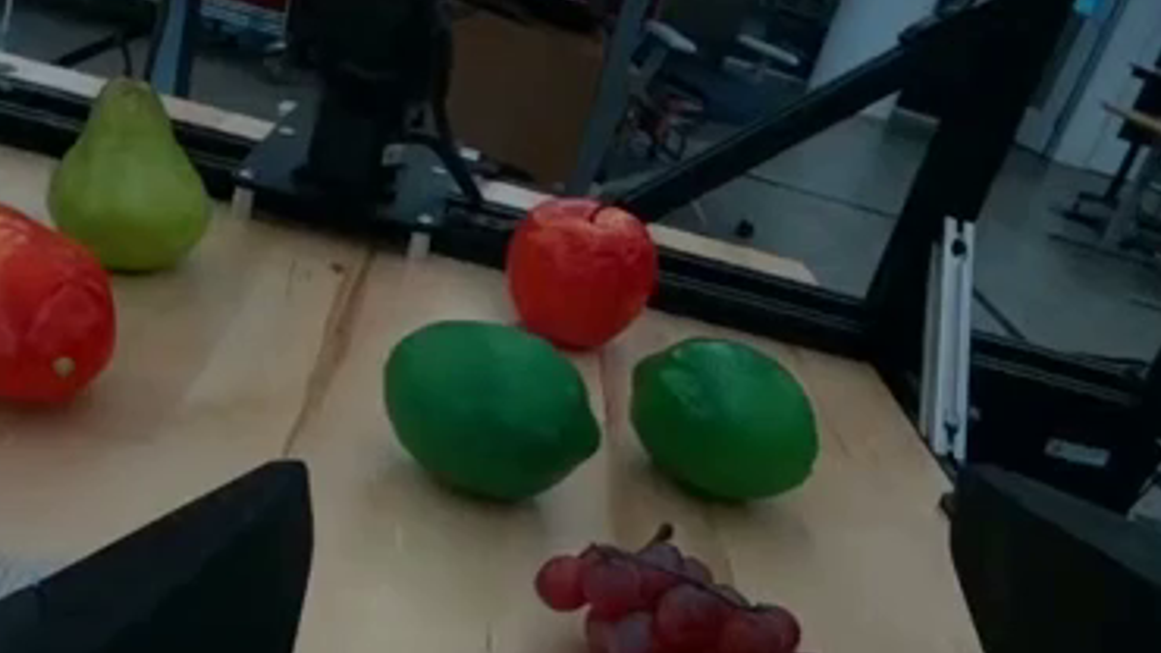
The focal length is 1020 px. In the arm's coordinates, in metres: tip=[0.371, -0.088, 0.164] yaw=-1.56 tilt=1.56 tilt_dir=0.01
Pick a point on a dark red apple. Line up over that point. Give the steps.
Dark red apple: pixel (585, 252)
Going straight down, the gripper lands: below the image
Error right in the image ~ 0.027 m
Error up in the image ~ 0.421 m
Image right, in the arm's axes = (cos(yaw), sin(yaw)) = (cos(-1.56), sin(-1.56)) = (0.011, -1.000)
Image up, in the arm's axes = (-sin(yaw), cos(yaw)) = (1.000, 0.011)
Move = error right * image right + error up * image up = 0.027 * (0.011, -1.000) + 0.421 * (1.000, 0.011) = (0.421, -0.022) m
Goal = tip + move = (0.371, -0.088) + (0.421, -0.022) = (0.792, -0.110) m
Length of the move = sqrt(0.421**2 + (-0.022)**2) = 0.422 m
Lined up to begin with (within 0.02 m)? 0.422 >= 0.02, so no
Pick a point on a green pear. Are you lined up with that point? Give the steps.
Green pear: pixel (130, 205)
Going straight down, the gripper lands: below the image
Error right in the image ~ -0.191 m
Error up in the image ~ 0.374 m
Image right, in the arm's axes = (cos(yaw), sin(yaw)) = (cos(-1.56), sin(-1.56)) = (0.011, -1.000)
Image up, in the arm's axes = (-sin(yaw), cos(yaw)) = (1.000, 0.011)
Move = error right * image right + error up * image up = -0.191 * (0.011, -1.000) + 0.374 * (1.000, 0.011) = (0.372, 0.195) m
Goal = tip + move = (0.371, -0.088) + (0.372, 0.195) = (0.743, 0.107) m
Length of the move = sqrt(0.372**2 + 0.195**2) = 0.420 m
Lined up (within 0.02 m)? 0.420 >= 0.02, so no
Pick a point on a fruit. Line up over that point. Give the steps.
Fruit: pixel (4, 290)
Going straight down, the gripper lands: below the image
Error right in the image ~ -0.186 m
Error up in the image ~ 0.250 m
Image right, in the arm's axes = (cos(yaw), sin(yaw)) = (cos(-1.56), sin(-1.56)) = (0.011, -1.000)
Image up, in the arm's axes = (-sin(yaw), cos(yaw)) = (1.000, 0.011)
Move = error right * image right + error up * image up = -0.186 * (0.011, -1.000) + 0.250 * (1.000, 0.011) = (0.248, 0.189) m
Goal = tip + move = (0.371, -0.088) + (0.248, 0.189) = (0.619, 0.101) m
Length of the move = sqrt(0.248**2 + 0.189**2) = 0.312 m
Lined up to begin with (within 0.02 m)? 0.312 >= 0.02, so no
